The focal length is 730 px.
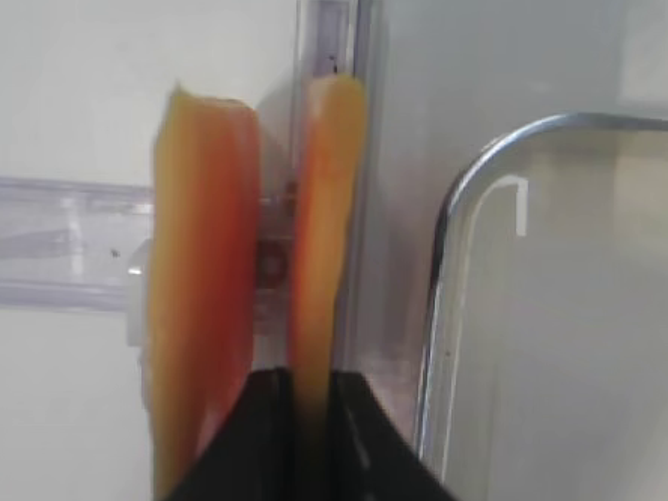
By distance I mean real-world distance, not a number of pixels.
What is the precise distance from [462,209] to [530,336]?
1.60 inches

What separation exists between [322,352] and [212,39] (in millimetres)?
106

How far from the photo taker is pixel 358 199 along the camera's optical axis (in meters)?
0.19

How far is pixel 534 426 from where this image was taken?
0.21 meters

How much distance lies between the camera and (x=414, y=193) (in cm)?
19.3

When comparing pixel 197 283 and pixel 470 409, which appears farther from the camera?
pixel 470 409

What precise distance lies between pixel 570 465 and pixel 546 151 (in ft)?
0.29

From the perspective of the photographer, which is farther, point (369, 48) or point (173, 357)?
point (369, 48)

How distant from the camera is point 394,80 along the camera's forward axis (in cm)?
18.6

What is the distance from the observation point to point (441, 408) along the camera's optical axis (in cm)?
20.7

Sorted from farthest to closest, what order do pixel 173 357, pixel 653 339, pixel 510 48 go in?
pixel 653 339 > pixel 510 48 > pixel 173 357

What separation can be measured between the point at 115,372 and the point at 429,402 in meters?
0.09

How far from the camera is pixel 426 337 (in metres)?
0.20

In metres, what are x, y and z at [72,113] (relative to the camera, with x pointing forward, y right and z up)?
(0.189, -0.068, 0.036)

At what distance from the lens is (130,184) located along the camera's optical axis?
0.19 meters

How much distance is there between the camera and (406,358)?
0.670ft

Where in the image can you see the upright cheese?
[319,226]

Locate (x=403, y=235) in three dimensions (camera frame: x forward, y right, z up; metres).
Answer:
(0.196, 0.018, 0.004)
